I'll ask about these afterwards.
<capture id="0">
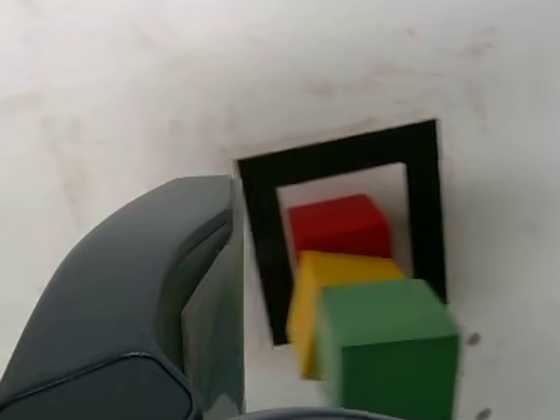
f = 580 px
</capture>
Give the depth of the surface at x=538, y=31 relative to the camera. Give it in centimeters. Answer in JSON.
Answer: {"estimate_cm": 27.1}
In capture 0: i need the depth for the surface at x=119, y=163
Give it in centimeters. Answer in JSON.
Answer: {"estimate_cm": 26.8}
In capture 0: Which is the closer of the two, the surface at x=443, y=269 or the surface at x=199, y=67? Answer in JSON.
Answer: {"estimate": "surface at x=199, y=67"}
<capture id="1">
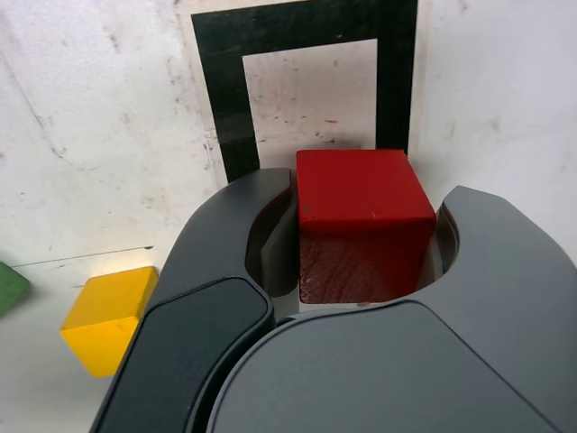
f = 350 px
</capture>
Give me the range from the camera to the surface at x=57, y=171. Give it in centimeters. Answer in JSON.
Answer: {"estimate_cm": 17.3}
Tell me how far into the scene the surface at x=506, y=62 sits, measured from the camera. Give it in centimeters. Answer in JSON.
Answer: {"estimate_cm": 16.6}
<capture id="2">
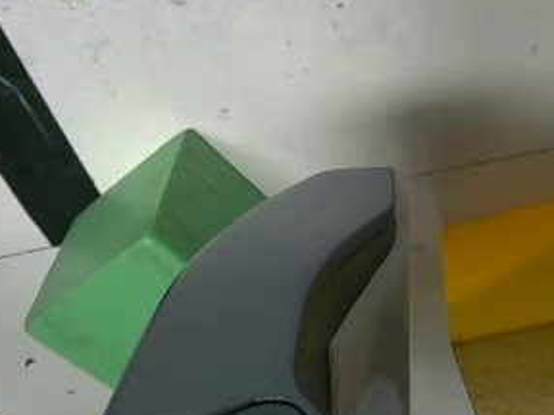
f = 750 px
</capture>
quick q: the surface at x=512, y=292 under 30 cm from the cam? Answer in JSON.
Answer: {"estimate": true}
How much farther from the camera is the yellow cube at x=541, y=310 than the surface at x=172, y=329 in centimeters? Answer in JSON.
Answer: {"estimate_cm": 5.6}
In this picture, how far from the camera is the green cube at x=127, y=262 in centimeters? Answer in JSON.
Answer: {"estimate_cm": 14.5}
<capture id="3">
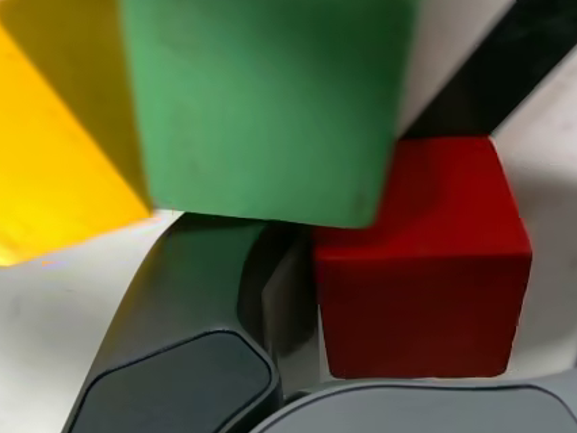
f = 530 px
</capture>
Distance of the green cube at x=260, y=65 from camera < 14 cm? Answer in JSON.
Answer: {"estimate": true}
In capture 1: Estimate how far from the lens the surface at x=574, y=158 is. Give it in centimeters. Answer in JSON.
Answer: {"estimate_cm": 19.8}
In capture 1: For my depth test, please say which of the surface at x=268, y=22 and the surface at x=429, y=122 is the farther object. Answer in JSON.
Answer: {"estimate": "surface at x=429, y=122"}
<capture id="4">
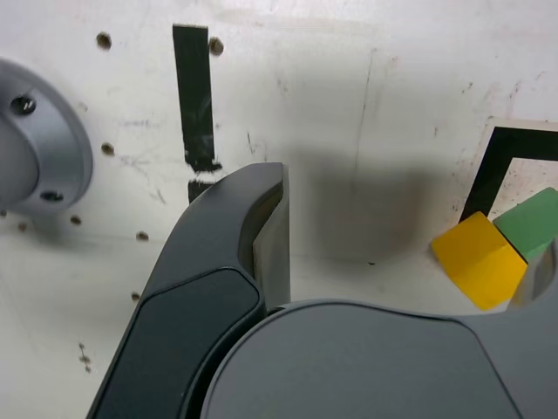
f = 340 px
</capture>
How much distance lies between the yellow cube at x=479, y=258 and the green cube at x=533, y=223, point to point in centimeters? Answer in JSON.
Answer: {"estimate_cm": 3.9}
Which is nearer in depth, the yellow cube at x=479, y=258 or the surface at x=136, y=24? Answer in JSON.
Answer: {"estimate": "surface at x=136, y=24"}
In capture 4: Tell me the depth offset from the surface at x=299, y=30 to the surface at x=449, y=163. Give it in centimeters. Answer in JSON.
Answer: {"estimate_cm": 3.2}
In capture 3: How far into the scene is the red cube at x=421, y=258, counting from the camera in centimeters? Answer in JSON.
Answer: {"estimate_cm": 9.3}
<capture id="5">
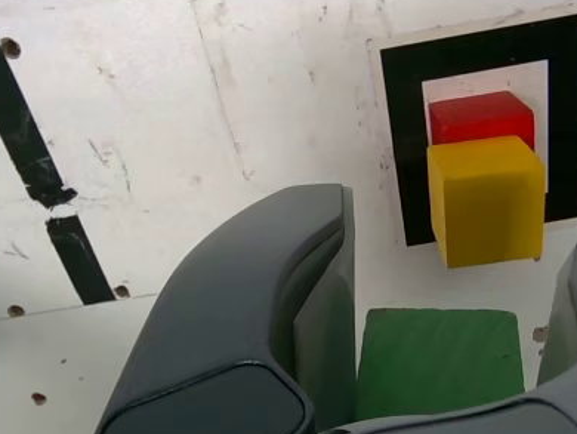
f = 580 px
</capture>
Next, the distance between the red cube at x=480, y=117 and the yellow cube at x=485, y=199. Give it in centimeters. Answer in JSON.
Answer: {"estimate_cm": 4.7}
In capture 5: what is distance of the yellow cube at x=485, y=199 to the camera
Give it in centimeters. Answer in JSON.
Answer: {"estimate_cm": 22.3}
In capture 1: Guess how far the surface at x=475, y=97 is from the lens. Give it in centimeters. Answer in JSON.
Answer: {"estimate_cm": 17.4}
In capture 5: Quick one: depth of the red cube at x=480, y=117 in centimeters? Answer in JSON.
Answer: {"estimate_cm": 25.3}
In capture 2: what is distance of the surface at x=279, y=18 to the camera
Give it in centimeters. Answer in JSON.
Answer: {"estimate_cm": 16.0}
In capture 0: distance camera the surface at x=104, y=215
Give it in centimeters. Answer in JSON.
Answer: {"estimate_cm": 27.6}
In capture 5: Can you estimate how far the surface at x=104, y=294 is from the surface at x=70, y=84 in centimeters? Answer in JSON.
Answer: {"estimate_cm": 11.9}
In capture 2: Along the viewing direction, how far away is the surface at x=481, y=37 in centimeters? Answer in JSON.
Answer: {"estimate_cm": 15.7}
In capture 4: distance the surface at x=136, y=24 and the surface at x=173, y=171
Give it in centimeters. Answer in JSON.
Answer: {"estimate_cm": 8.7}
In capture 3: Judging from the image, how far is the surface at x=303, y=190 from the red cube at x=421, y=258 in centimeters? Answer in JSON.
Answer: {"estimate_cm": 2.5}
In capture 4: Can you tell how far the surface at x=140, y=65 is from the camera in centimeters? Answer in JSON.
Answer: {"estimate_cm": 19.4}
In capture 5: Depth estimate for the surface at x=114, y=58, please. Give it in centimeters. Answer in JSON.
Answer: {"estimate_cm": 28.6}
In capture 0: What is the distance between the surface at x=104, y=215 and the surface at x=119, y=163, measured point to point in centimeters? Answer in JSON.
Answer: {"estimate_cm": 2.7}
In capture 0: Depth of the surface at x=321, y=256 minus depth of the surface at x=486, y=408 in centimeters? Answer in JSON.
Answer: {"estimate_cm": -9.2}
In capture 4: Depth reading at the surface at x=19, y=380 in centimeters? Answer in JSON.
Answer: {"estimate_cm": 37.1}
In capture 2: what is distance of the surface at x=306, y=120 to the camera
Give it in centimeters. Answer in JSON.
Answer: {"estimate_cm": 17.3}
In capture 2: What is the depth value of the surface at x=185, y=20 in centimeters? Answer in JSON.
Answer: {"estimate_cm": 16.2}
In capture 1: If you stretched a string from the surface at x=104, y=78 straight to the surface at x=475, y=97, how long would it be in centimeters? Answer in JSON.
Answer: {"estimate_cm": 17.5}
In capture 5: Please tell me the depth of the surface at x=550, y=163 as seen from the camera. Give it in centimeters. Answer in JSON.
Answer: {"estimate_cm": 29.4}
